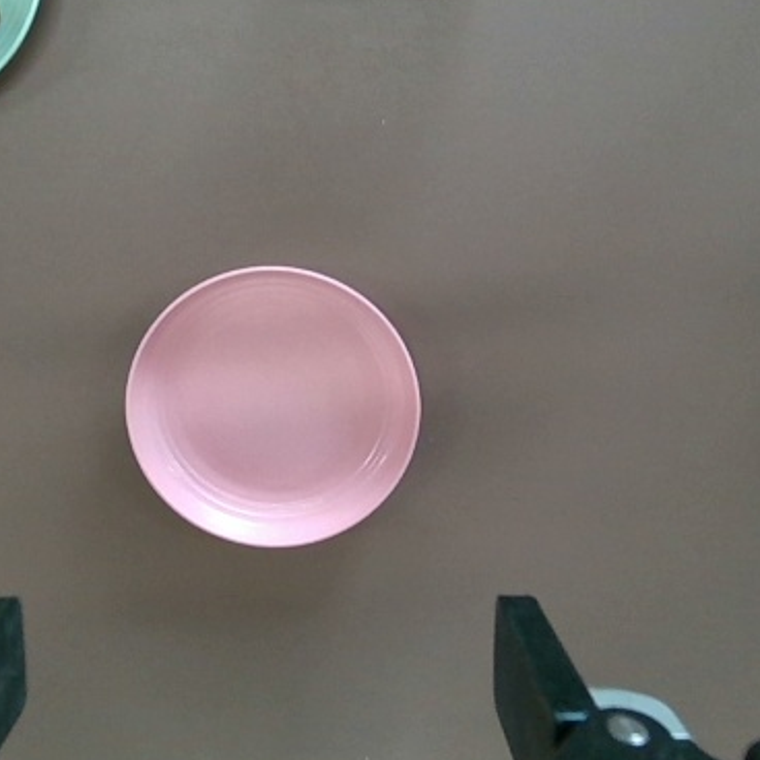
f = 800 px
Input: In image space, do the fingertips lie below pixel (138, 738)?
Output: No.
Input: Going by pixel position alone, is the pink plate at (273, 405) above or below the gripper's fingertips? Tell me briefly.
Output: In the frame, the pink plate at (273, 405) is above the gripper's fingertips.
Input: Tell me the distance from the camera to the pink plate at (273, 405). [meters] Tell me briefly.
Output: It's about 0.560 metres away.
